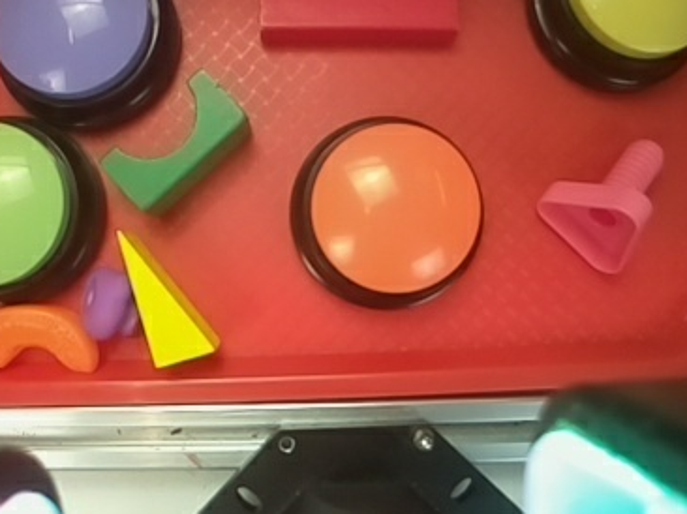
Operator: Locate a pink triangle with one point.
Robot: 595,216
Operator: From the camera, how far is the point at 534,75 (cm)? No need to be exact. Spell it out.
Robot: Thirty centimetres.
